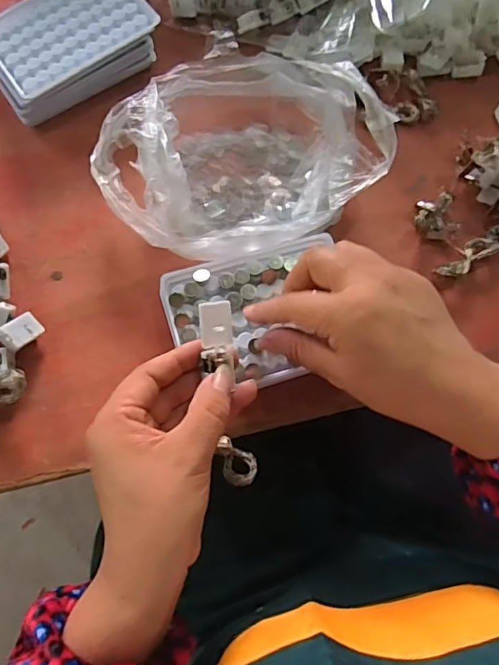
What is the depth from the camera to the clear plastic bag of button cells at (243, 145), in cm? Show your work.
Opposite edges: (100, 192), (388, 111)
Actual size parallel to the image plane ≈ 23.0 cm
Apparent size = √((388 - 100)² + (192 - 111)²) = 299 px
Focal length ≈ 520 px
Distance from the camera = focal length × actual size / apparent size = 520 × 23.0 / 299 = 40.0 cm
